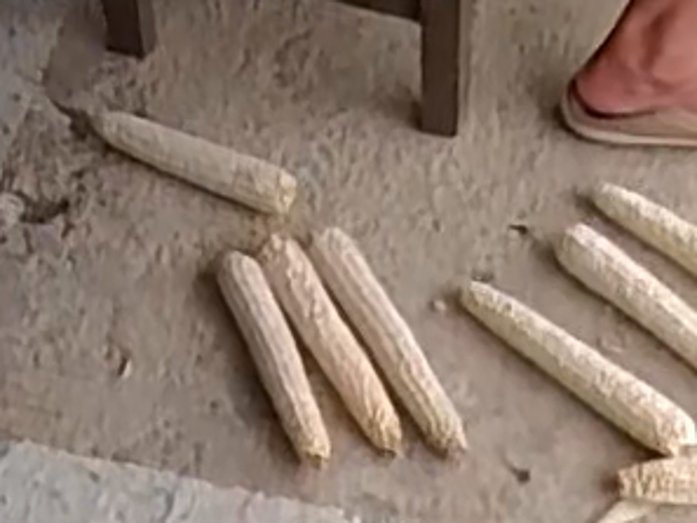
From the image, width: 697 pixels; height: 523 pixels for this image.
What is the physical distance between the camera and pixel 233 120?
1098mm

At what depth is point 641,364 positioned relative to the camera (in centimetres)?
97.5

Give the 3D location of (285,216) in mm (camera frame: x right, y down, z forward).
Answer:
(-50, -35, 1019)

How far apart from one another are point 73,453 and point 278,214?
0.25 metres

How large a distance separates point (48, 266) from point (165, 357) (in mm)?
129

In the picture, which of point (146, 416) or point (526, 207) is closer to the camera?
point (146, 416)

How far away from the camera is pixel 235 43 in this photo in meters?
1.15

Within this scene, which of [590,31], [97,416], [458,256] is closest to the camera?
[97,416]

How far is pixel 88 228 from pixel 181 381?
161 millimetres

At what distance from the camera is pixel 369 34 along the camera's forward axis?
1.15m

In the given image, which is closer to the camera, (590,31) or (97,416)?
(97,416)

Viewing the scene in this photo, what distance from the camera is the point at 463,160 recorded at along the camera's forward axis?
107.0 centimetres

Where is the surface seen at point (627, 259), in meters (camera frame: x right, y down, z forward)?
(0.203, -0.001, 0.978)

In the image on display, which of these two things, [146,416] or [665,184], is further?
[665,184]

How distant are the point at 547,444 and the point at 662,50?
332mm

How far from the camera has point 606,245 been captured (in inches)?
38.81

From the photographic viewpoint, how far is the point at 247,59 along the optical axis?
1.14 meters

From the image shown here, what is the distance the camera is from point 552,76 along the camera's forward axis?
43.86 inches

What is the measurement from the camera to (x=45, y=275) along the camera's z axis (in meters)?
0.99

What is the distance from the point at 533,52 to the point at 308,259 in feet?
1.03

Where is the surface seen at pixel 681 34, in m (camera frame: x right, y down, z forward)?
(0.250, -0.172, 1.025)

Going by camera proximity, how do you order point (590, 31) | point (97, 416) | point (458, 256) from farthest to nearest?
point (590, 31), point (458, 256), point (97, 416)

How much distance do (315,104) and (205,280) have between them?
0.709 ft
